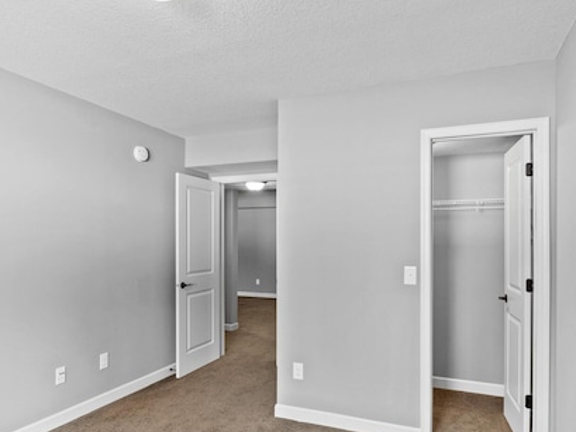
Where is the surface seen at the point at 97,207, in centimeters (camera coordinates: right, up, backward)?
(-156, 6, -329)

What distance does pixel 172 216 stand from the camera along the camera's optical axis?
417 centimetres

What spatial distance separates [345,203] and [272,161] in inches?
53.1

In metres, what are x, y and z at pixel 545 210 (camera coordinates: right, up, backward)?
(1.50, 0.03, -2.36)

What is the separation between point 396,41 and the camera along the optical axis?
2.30 meters

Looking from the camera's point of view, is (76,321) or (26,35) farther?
(76,321)

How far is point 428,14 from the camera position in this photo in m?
2.04

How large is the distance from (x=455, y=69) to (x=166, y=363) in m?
3.60

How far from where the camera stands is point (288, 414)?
298cm

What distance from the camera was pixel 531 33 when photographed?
2217 mm

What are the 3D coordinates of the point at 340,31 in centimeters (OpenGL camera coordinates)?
(27, 97, -219)

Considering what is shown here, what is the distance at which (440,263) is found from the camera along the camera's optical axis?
378cm

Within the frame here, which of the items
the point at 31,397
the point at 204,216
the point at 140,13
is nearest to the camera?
the point at 140,13

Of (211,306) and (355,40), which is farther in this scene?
(211,306)

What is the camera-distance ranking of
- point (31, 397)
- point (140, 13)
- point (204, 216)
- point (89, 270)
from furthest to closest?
point (204, 216)
point (89, 270)
point (31, 397)
point (140, 13)

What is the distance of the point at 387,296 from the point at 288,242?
84cm

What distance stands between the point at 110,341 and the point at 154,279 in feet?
2.39

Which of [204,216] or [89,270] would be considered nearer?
[89,270]

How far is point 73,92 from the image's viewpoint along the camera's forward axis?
3.06 metres

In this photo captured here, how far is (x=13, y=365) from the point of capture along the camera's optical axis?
257 centimetres

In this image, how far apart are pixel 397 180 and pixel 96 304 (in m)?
2.55

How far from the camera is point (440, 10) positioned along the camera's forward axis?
201 centimetres

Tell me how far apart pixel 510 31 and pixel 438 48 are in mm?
357
